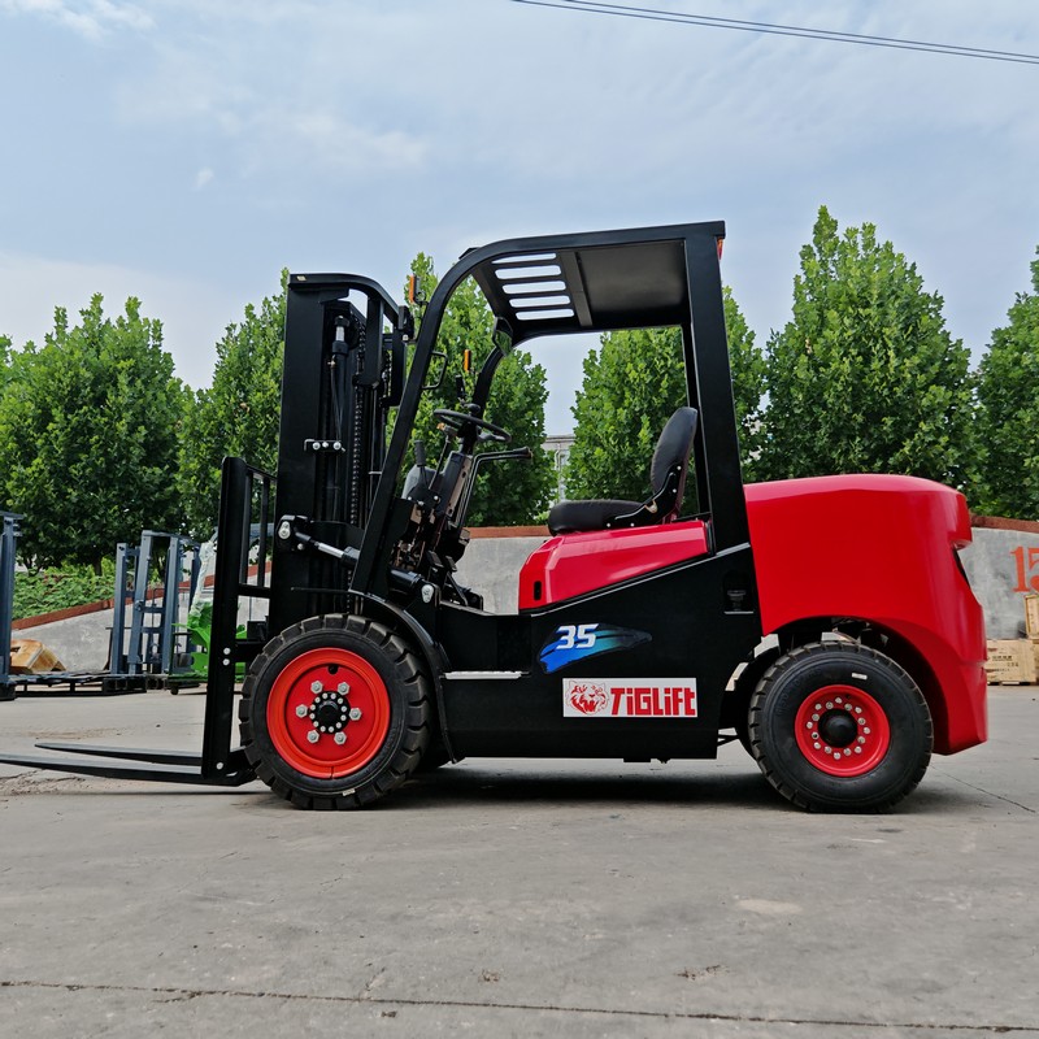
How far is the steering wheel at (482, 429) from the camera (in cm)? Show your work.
Edges: (434, 417), (511, 438)
Actual size ≈ 33.7 cm
Size in the image = √((511 − 434)² + (438 − 417)²) = 80 px
Focal length ≈ 960 px
Distance = focal length × actual size / size in the image = 960 × 33.7 / 80 = 404.4 cm
